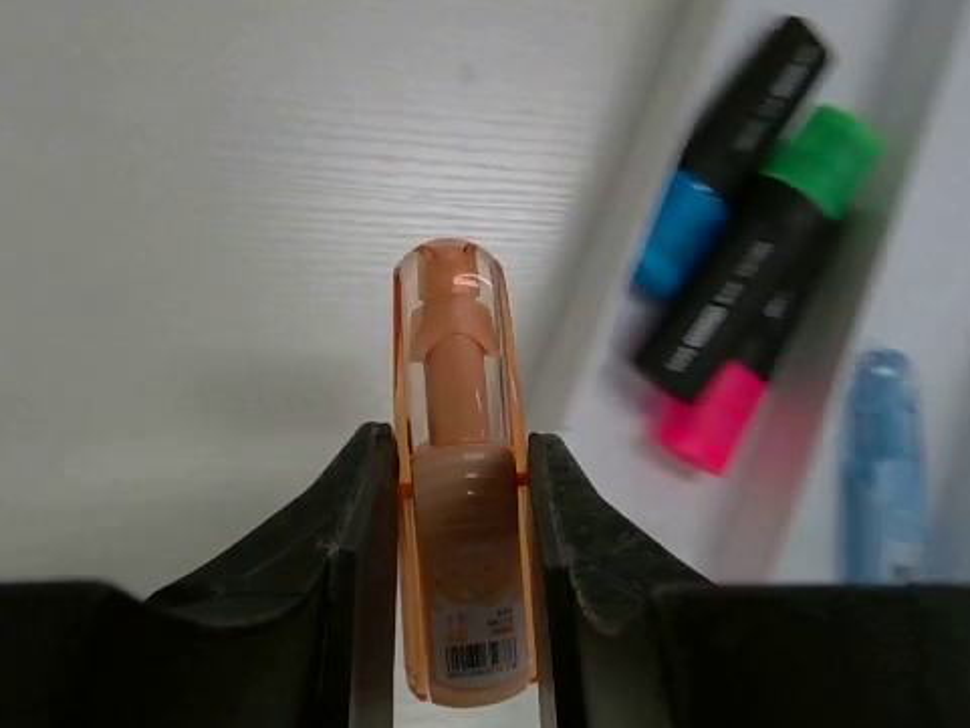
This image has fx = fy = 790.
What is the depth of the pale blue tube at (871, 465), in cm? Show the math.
Real size ≈ 2.9 cm
Edge pixels: (841, 465), (924, 465)
Size in pixels = 924 - 841 = 83 px
Distance from the camera = focal length * real size / size in pixels = 790 * 2.9 / 83 = 27.6 cm
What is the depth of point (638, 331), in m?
0.249
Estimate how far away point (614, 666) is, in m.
0.048
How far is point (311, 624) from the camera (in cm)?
6.9
